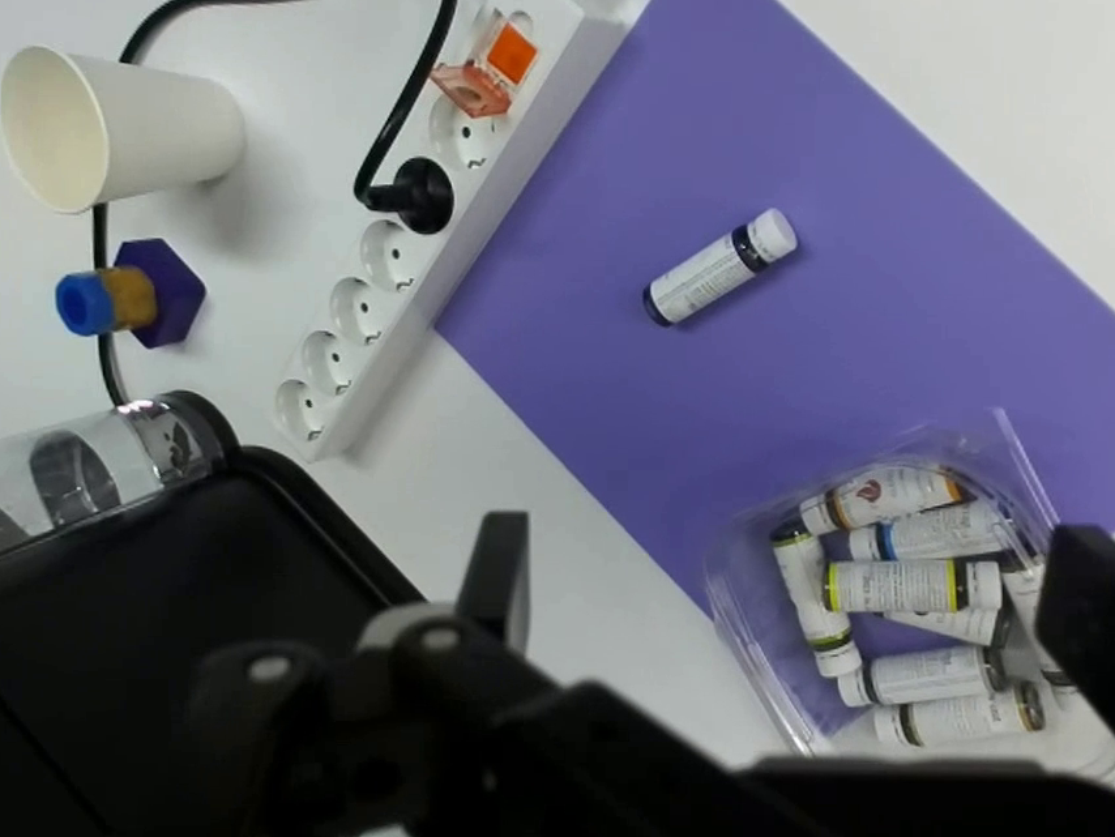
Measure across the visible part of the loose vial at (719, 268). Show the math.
True span: about 8.0 cm
Opposite edges: (650, 313), (790, 224)
Apparent span = sqrt((790 - 650)^2 + (313 - 224)^2) = 166 px
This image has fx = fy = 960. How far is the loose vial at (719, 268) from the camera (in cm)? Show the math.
Distance from the camera = focal length * true span / apparent span = 960 * 8.0 / 166 = 46.3 cm
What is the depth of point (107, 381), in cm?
71.8
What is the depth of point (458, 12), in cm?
50.2
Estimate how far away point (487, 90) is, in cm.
46.4
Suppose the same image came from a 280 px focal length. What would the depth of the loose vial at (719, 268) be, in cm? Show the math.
Distance from the camera = focal length * true span / apparent span = 280 * 8.0 / 166 = 13.5 cm
